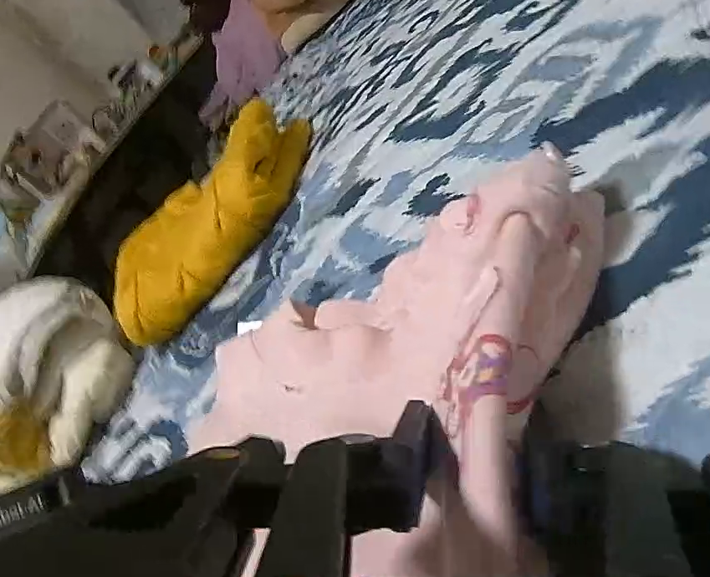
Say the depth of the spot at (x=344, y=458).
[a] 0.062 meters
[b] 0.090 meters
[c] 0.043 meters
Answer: [b]
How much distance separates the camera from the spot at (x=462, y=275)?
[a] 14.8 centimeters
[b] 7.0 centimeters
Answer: [a]
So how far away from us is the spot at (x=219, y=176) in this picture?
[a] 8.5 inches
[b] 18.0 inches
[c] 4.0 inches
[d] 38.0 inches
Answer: [b]
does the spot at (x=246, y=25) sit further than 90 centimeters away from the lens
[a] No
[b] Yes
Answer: [b]
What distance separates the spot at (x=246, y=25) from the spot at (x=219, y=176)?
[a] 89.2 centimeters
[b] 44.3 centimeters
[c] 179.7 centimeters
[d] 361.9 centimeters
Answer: [a]
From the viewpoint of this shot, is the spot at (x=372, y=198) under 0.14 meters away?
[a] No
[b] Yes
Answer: [a]
